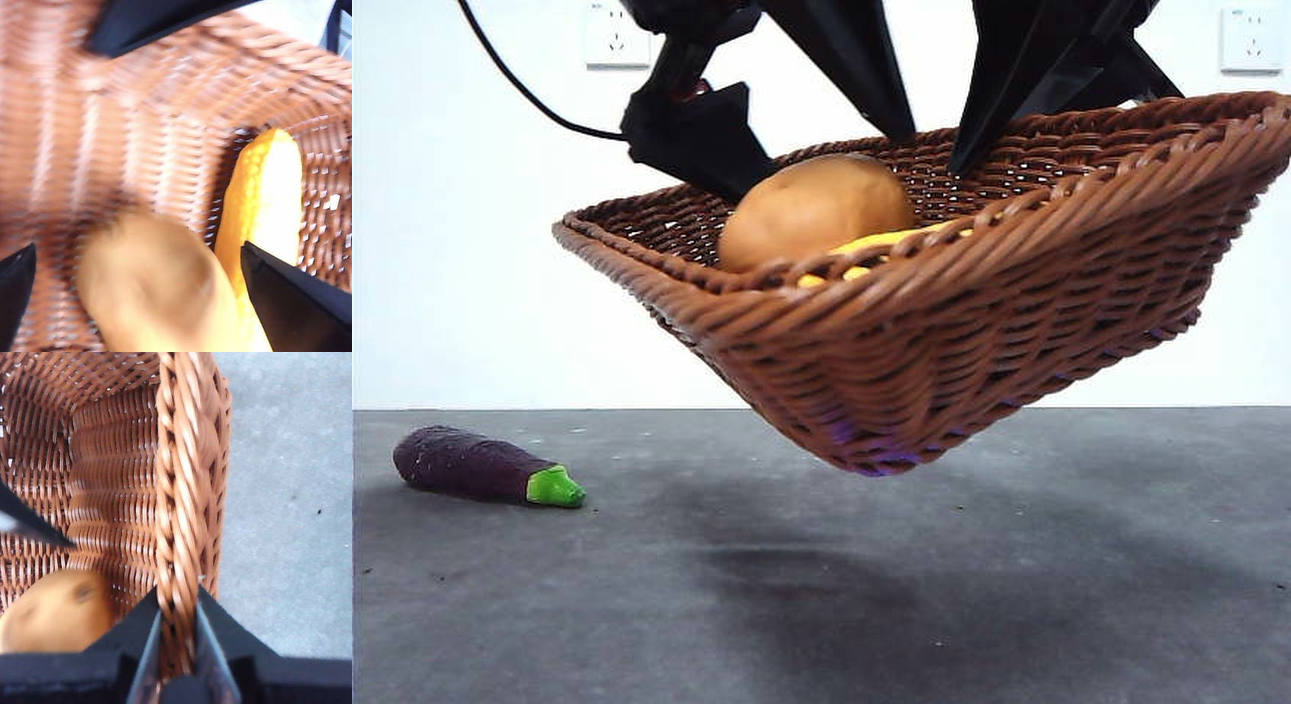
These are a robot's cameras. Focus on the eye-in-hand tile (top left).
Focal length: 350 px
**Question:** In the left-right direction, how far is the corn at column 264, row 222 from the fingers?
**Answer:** Just about 0.068 m right.

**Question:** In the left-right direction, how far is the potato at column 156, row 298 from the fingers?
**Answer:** Just about 0.007 m right.

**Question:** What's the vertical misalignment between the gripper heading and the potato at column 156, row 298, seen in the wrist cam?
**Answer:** 0.021 m down in the wrist view.

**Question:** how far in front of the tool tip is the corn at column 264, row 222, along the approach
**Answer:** I'd say 0.056 m.

